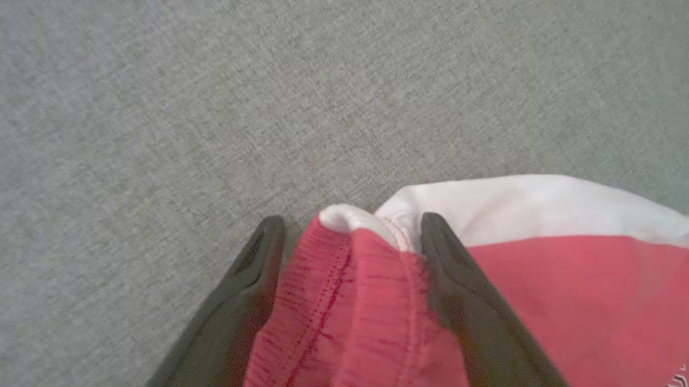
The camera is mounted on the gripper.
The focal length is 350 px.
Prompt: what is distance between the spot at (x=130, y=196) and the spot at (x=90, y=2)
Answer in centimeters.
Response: 5.7

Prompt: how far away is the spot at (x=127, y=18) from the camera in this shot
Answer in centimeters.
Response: 9.9

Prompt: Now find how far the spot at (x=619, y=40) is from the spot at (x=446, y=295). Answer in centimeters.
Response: 15.4

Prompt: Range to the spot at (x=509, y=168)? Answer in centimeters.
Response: 13.1

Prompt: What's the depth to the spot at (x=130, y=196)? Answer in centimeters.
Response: 9.6

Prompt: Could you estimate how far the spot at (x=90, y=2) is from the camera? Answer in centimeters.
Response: 9.7

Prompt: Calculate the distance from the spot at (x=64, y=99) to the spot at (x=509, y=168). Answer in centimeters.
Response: 14.5

